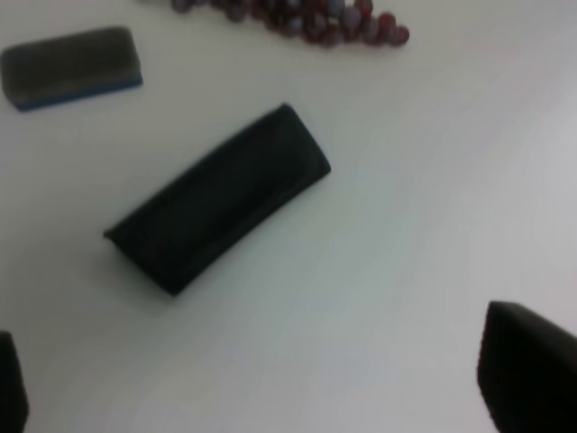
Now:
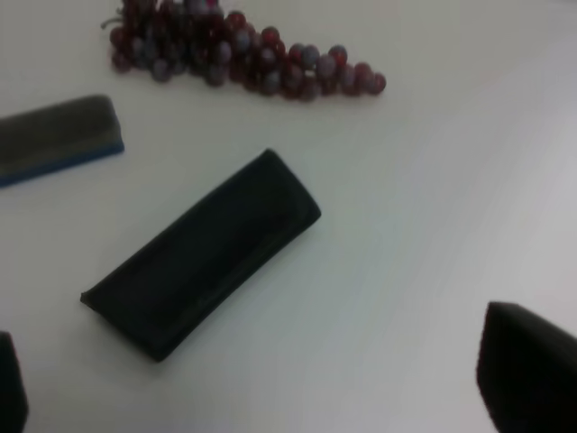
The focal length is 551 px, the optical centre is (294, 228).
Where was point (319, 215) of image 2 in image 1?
[329, 170]
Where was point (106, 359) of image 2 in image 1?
[124, 290]
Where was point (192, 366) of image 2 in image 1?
[201, 303]
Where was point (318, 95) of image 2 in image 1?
[340, 42]
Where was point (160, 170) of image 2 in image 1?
[178, 109]
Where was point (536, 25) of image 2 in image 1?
out of view
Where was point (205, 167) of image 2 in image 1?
[221, 109]
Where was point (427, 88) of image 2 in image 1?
[449, 43]
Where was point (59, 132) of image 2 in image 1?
[80, 61]
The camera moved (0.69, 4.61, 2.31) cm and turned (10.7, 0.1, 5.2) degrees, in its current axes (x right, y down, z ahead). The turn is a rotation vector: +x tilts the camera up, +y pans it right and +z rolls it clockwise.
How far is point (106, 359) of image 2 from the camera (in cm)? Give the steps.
Match in image 1: (124, 290)
Lens distortion: small
Corrected for the turn = (124, 290) rotated by (-10.7, -0.1, -5.2) degrees = (127, 414)
Disparity in y = 414 - 359 = 55 px
Pixels from centre = 414 - 228 = 186 px
Depth = (focal length × move down - pixels from centre × move ahead) / disparity = (551 × 4.61 - 186 × 2.31) / 55 = (2540.11 - 429.66) / 55 = 2110.45 / 55 = 38.4 cm
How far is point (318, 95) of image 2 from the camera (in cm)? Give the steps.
Match in image 1: (340, 42)
Lens distortion: small
Corrected for the turn = (340, 42) rotated by (-10.7, -0.1, -5.2) degrees = (325, 148)
Disparity in y = 148 - 95 = 53 px
Pixels from centre = 148 - 228 = -80 px
Depth = (focal length × move down - pixels from centre × move ahead) / disparity = (551 × 4.61 - (-80) × 2.31) / 53 = (2540.11 - (-184.8)) / 53 = 2724.91 / 53 = 51.4 cm
